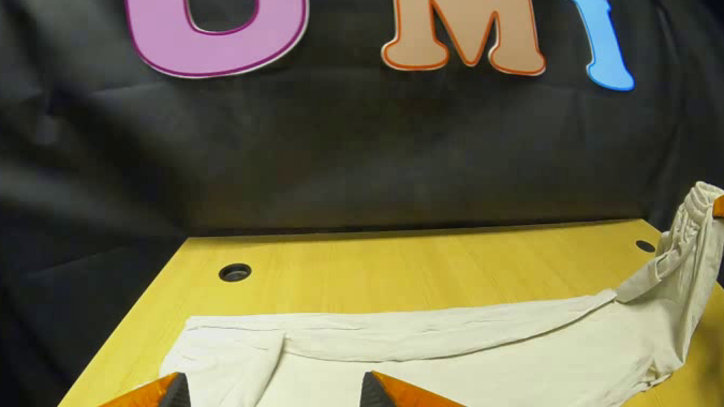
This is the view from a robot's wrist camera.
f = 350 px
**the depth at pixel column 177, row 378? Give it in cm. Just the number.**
11.1

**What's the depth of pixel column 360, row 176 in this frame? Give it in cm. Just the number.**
57.6

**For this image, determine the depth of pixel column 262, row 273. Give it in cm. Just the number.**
51.8

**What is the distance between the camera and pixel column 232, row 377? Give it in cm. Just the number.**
29.6

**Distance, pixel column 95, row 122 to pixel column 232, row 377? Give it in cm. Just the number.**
49.1

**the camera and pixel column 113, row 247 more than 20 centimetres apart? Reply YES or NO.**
YES

